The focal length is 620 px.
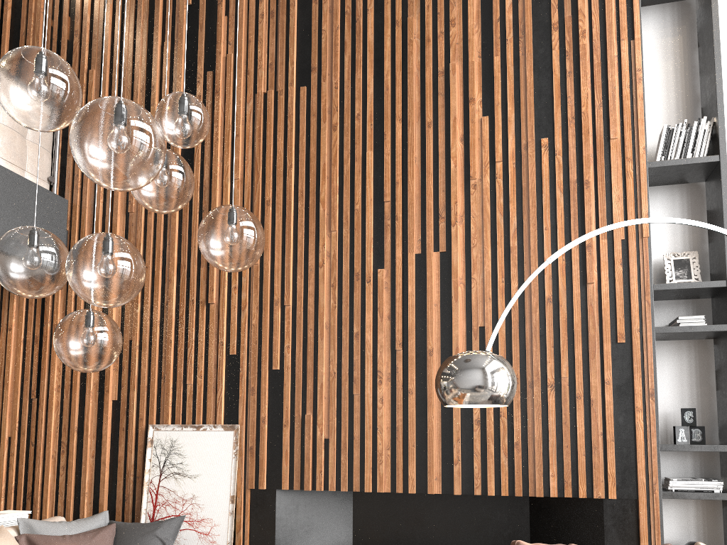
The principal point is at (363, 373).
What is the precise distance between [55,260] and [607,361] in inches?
122

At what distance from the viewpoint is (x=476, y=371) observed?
91.2 inches

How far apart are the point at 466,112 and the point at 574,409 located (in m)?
2.13

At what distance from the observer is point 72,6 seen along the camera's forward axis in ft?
17.0

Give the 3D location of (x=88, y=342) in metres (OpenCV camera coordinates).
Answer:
(-0.99, -0.11, 2.23)

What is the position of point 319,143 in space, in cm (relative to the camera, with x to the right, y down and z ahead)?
(-32, -167, 450)

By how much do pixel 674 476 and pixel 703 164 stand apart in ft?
6.71

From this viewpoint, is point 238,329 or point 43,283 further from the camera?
point 238,329

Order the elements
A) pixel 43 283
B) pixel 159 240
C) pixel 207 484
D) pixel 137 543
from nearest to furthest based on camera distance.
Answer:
1. pixel 43 283
2. pixel 137 543
3. pixel 207 484
4. pixel 159 240

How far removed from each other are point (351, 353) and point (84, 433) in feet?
7.07

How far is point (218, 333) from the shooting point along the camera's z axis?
4552 millimetres

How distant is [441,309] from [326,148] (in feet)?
4.77

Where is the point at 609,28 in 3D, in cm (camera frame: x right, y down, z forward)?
(160, -225, 404)

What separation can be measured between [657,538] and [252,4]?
15.5 feet

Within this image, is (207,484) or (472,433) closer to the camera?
(472,433)

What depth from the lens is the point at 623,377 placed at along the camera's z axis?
3.83 meters

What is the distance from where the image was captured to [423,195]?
4.27 metres

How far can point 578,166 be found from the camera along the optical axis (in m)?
4.03

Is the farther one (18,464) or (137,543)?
(18,464)

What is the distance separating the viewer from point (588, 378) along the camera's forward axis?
3.88 meters

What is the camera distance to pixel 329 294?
4357 mm

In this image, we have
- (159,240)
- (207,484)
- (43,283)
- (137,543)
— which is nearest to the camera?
(43,283)

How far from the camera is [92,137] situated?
1.53m
